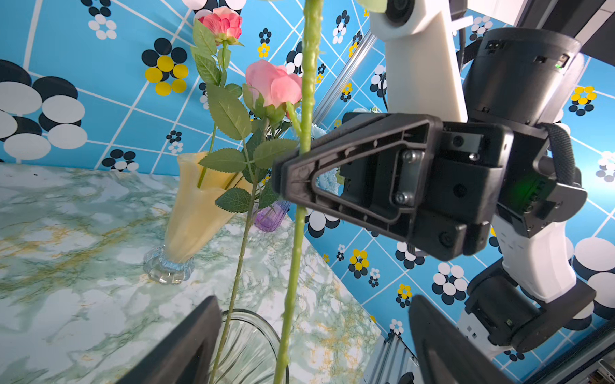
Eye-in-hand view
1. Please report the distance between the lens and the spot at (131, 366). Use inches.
Depth: 14 inches.
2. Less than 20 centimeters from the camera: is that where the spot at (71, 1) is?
No
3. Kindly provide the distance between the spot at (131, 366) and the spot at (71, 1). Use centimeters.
About 53 centimeters apart.
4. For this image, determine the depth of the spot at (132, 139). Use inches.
It's roughly 22 inches from the lens.
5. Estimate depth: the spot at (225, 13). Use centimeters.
It's 45 centimeters away.
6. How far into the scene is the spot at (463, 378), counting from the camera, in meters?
That's 0.07 meters.
